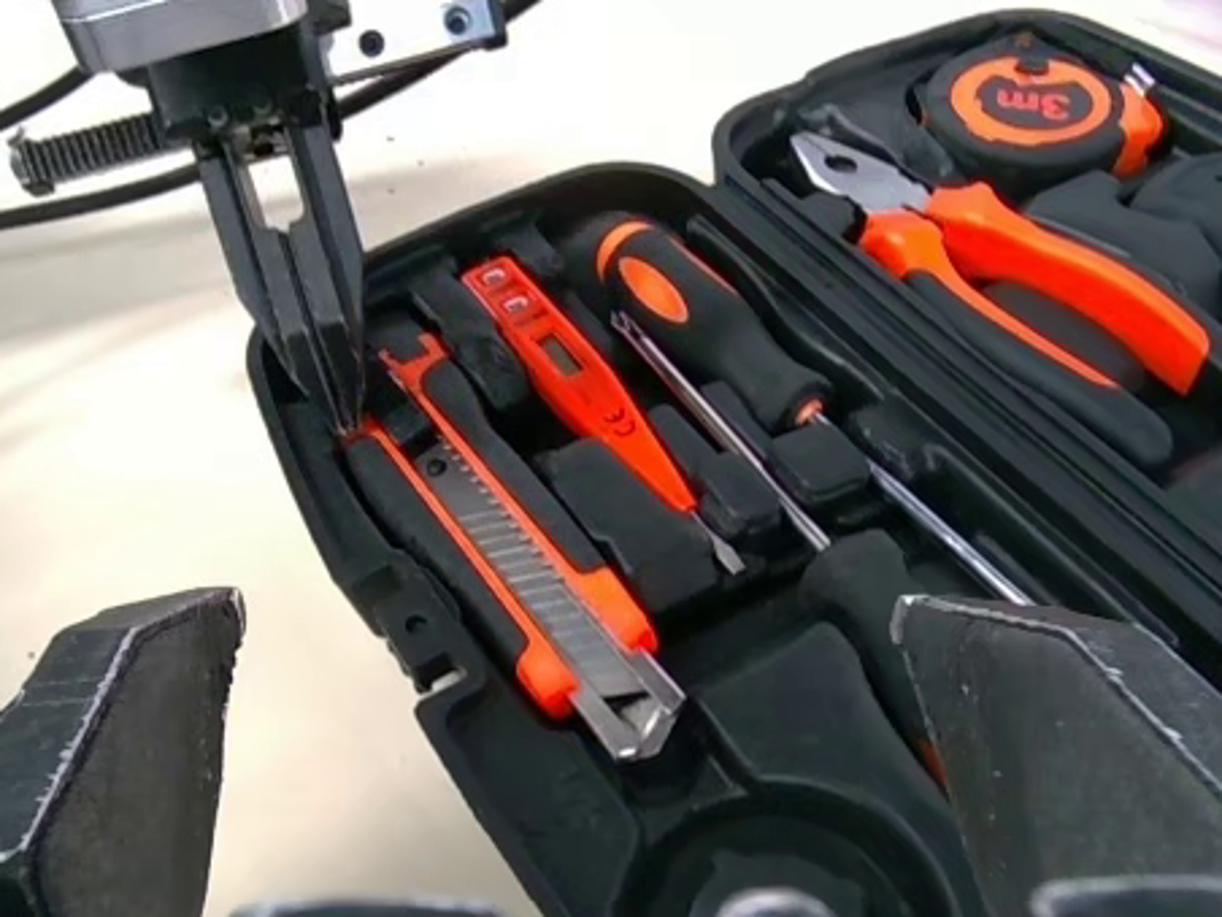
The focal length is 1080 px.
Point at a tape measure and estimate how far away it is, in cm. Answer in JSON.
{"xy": [1020, 112], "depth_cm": 30.6}
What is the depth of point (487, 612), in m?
0.23
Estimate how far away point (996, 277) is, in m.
0.28
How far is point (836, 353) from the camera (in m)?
0.26
